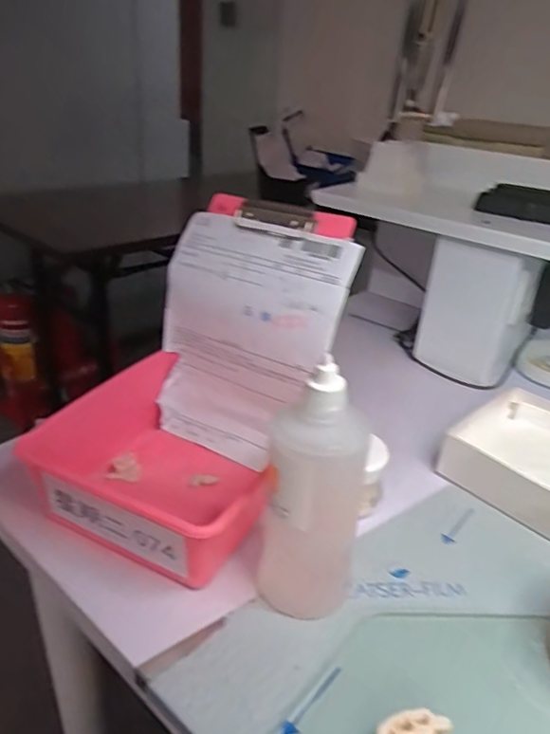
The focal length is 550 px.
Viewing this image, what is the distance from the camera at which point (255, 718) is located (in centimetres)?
27.7

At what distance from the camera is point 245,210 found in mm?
464

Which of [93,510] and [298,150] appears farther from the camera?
[298,150]

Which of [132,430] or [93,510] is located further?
[132,430]

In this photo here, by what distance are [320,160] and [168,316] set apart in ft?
6.445

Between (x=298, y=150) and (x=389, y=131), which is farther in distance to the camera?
(x=298, y=150)

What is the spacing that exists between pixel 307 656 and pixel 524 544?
0.184 m

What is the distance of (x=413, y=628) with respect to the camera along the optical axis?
1.075 feet

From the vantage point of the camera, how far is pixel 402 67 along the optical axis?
587 mm

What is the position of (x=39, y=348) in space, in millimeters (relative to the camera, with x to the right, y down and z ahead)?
(-874, -69, 2039)

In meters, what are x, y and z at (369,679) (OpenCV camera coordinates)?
(0.051, 0.168, 0.296)

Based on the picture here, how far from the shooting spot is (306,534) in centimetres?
30.2

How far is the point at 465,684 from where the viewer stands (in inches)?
11.71

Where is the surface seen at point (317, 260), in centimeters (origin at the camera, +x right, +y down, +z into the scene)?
(3.3, -8.4, 43.2)

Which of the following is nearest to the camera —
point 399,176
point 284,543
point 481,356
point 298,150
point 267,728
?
point 267,728

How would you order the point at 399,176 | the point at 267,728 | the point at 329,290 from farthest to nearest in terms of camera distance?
the point at 399,176 → the point at 329,290 → the point at 267,728

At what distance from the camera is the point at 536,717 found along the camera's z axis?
0.283 metres

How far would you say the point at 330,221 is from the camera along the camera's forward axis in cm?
43.5

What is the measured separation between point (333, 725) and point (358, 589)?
0.088 m

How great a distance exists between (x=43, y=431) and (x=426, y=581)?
0.278 meters

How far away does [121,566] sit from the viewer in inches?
19.84

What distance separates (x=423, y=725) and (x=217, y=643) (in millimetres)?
117

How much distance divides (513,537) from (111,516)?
0.283 metres
